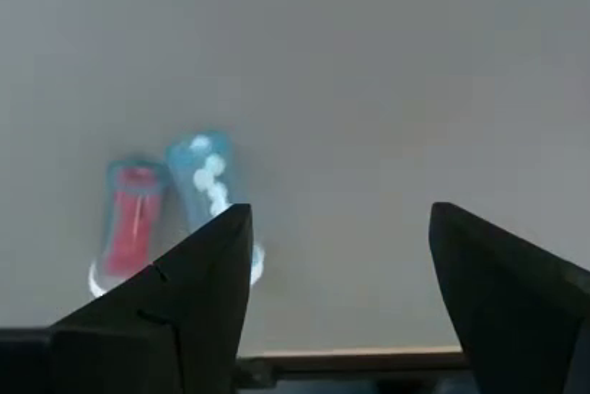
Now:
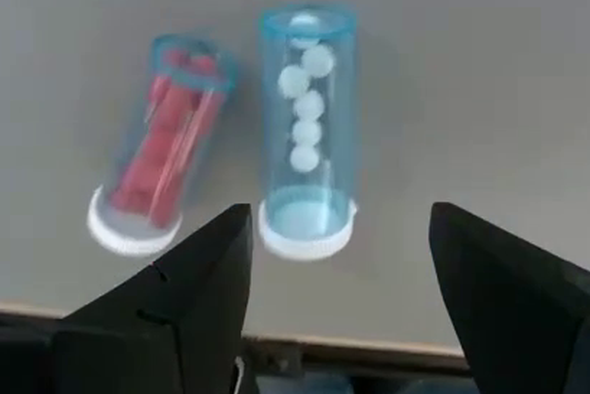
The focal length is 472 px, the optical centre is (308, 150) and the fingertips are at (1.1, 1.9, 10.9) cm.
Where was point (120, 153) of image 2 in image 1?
[99, 240]
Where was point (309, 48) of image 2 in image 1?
[208, 156]
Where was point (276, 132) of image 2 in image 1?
[198, 213]
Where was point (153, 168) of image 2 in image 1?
[126, 245]
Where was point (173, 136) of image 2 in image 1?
[133, 224]
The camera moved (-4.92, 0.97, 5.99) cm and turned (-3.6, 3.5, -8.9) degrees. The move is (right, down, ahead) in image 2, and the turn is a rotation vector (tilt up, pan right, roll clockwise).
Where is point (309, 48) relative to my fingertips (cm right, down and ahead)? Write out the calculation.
Match in image 1: (208, 156)
Lens distortion: small
With the camera's turn undone = (208, 156) rotated by (3.6, -3.5, 8.9) degrees = (180, 108)
Shift in x = 180 − 309 = -129 px
Pixels from centre = 180 − 308 = -128 px
Depth = (focal length × move right − pixels from centre × move ahead) / shift = (472 × (-4.92) − (-128) × 5.99) / (-129) = (-2322.24 − (-766.72)) / (-129) = -1555.52 / (-129) = 12.1 cm
Right of the camera = (x − centre x) × depth / focal length = (309 − 308) × 12.1 / 472 = 0.0 cm
Down from the camera = (y − centre y) × depth / focal length = (48 − 150) × 12.1 / 472 = -2.6 cm
Offset = (right, down, depth) − fingertips = (0.0, -2.6, 12.1) − (1.1, 1.9, 10.9) = (-1.1, -4.5, 1.2) cm
Would the fingertips close on that exact spot? no
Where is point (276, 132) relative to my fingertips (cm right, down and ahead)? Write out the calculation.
Match in image 1: (198, 213)
Lens distortion: small
With the camera's turn undone = (198, 213) rotated by (3.6, -3.5, 8.9) degrees = (162, 164)
Shift in x = 162 − 276 = -114 px
Pixels from centre = 162 − 308 = -146 px
Depth = (focal length × move right − pixels from centre × move ahead) / shift = (472 × (-4.92) − (-146) × 5.99) / (-114) = (-2322.24 − (-874.54)) / (-114) = -1447.7 / (-114) = 12.7 cm
Right of the camera = (x − centre x) × depth / focal length = (276 − 308) × 12.7 / 472 = -0.9 cm
Down from the camera = (y − centre y) × depth / focal length = (132 − 150) × 12.7 / 472 = -0.5 cm
Offset = (right, down, depth) − fingertips = (-0.9, -0.5, 12.7) − (1.1, 1.9, 10.9) = (-2.0, -2.4, 1.8) cm
Would the fingertips close on that exact spot? no
